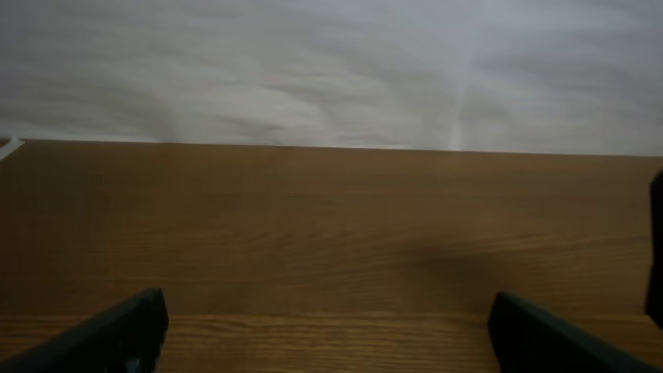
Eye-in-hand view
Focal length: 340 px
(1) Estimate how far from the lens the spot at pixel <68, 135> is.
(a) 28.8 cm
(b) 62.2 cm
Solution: (b)
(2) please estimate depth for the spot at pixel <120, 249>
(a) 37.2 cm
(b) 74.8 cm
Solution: (a)
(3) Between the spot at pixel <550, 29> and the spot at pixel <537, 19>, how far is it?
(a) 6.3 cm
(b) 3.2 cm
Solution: (b)
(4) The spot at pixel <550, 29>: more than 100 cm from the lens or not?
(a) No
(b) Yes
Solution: (a)
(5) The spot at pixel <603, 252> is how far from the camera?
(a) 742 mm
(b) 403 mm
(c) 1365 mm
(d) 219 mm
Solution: (b)
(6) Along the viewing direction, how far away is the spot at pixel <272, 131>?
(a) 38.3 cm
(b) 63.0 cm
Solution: (b)
